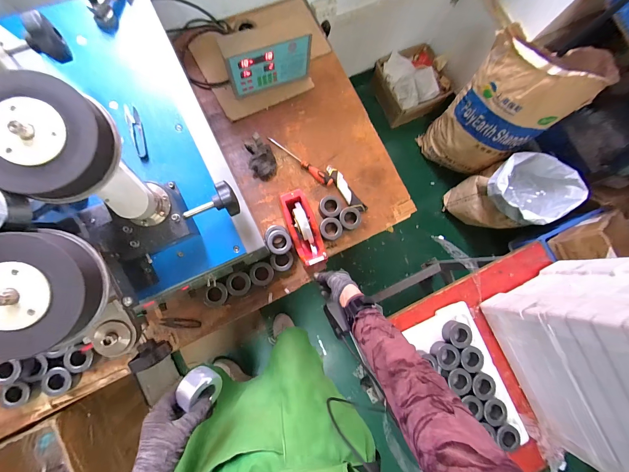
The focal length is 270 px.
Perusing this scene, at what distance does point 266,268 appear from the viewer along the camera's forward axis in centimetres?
68.7

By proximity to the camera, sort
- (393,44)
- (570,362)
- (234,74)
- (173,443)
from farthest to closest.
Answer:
(393,44) > (234,74) > (570,362) > (173,443)

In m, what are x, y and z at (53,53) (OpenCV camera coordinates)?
(-0.392, -0.274, 0.401)

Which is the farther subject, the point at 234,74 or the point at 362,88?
the point at 362,88

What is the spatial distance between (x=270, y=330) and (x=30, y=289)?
108.3cm

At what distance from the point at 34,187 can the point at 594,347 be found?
851mm

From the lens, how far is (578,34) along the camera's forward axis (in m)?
0.889

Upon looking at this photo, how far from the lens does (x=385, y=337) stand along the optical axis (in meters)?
0.448

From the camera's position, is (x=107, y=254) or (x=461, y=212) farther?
(x=461, y=212)

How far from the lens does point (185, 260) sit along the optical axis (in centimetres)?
52.7

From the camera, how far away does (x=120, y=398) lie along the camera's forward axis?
817 mm

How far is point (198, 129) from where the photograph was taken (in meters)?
0.529

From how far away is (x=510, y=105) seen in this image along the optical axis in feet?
3.291

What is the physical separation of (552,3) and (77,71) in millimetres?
1420

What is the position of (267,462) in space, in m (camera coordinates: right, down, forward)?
(-0.067, 0.324, 0.383)

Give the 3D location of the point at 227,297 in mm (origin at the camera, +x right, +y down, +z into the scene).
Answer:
(-225, 159, 692)

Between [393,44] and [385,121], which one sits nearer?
[393,44]

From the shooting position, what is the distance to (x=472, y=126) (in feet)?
3.801

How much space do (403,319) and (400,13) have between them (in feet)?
4.192

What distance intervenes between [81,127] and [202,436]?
60.6 cm

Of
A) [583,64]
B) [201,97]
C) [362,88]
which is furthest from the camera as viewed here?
[362,88]

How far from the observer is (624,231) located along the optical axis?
1.086m

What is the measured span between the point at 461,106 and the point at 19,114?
4.554ft
